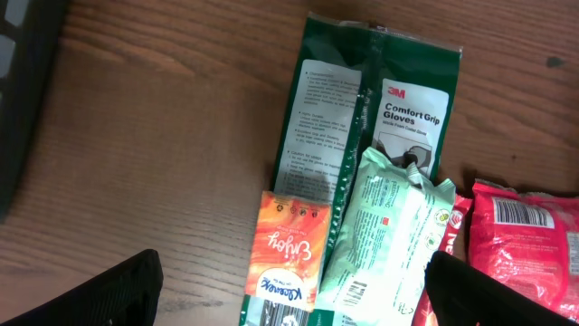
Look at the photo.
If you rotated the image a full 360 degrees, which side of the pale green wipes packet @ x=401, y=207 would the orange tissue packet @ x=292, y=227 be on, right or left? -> Left.
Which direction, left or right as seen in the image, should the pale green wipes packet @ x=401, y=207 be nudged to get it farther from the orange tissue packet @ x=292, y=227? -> Right.
